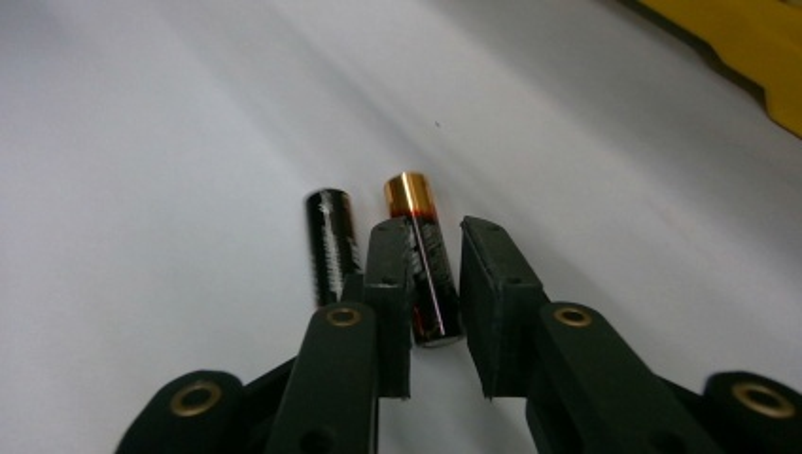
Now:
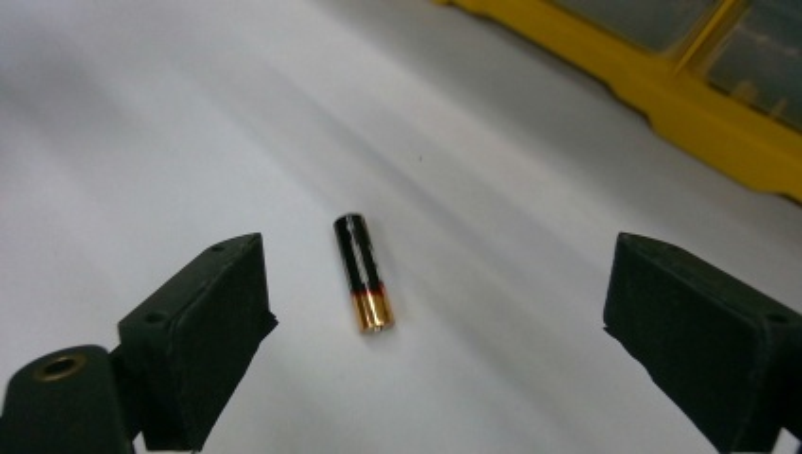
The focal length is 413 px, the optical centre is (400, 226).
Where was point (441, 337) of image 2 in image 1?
[441, 382]
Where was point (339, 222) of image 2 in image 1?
[312, 199]
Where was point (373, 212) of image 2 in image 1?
[364, 191]
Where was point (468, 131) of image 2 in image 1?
[505, 94]
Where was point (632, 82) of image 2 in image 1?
[751, 40]
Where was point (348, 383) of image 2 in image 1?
hidden
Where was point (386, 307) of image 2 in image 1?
hidden
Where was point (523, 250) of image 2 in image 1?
[571, 265]
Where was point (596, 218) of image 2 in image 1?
[681, 229]
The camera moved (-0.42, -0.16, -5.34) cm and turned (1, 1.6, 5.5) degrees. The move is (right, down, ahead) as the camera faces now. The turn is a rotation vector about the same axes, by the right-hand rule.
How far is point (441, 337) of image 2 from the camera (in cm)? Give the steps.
Same point in image 1: (441, 382)
Lens distortion: small
Corrected for the turn = (441, 382) rotated by (-1, -1.6, -5.5) degrees = (445, 386)
Shift in y = 386 − 337 = 49 px
Pixels from centre = 386 − 226 = 160 px
Depth = (focal length × move down − pixels from centre × move ahead) / shift = (413 × (-0.16) − 160 × (-5.34)) / 49 = (-66.08 − (-854.4)) / 49 = 788.32 / 49 = 16.1 cm
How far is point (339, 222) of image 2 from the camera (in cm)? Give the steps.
Same point in image 1: (312, 199)
Lens distortion: small
Corrected for the turn = (312, 199) rotated by (-1, -1.6, -5.5) degrees = (298, 215)
Shift in x = 298 − 339 = -41 px
Pixels from centre = 298 − 400 = -102 px
Depth = (focal length × move right − pixels from centre × move ahead) / shift = (413 × (-0.42) − (-102) × (-5.34)) / (-41) = (-173.46 − 544.68) / (-41) = -718.14 / (-41) = 17.5 cm
